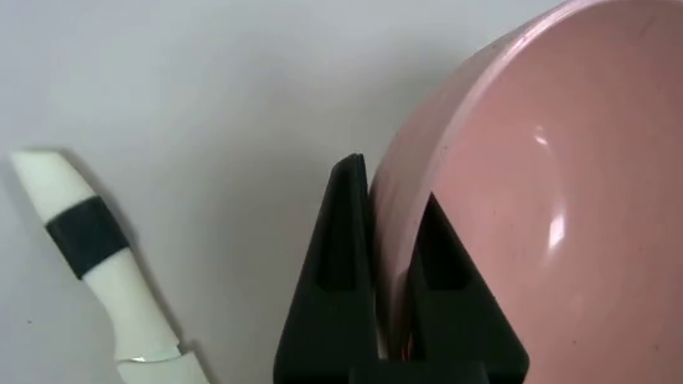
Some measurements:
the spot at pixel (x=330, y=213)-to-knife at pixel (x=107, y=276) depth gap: 3.2 in
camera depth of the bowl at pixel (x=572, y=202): 6.1 in
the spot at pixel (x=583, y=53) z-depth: 4.7 in
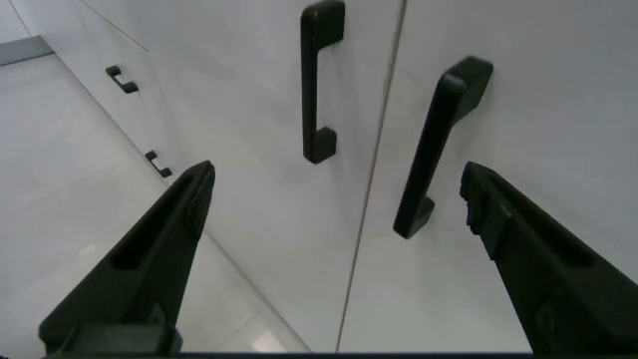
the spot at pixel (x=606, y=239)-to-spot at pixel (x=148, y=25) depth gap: 11.0 in
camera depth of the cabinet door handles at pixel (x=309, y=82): 6.8 in
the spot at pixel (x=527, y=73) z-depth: 4.2 in
